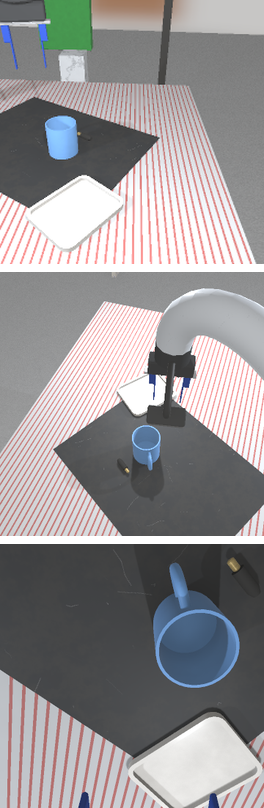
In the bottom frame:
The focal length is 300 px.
Sideways and up-down adjustment to point the claw at the mug located at (193, 636) (inches)? Roughly is fine. Return JSON. Count right and up as positive.

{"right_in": 2, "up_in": 0}

What distance along the pointing axis separates the jaws from the mug located at (193, 636) (inches)? Roughly is fine. Return JSON.

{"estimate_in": 9}

Quick one: is the tray located at (196, 764) leftward of the tool tip? Return JSON.

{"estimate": false}

Distance the end effector must still advance to draw even with the tray located at (196, 764) (inches)? Roughly is fine. Return JSON.

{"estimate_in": 9}

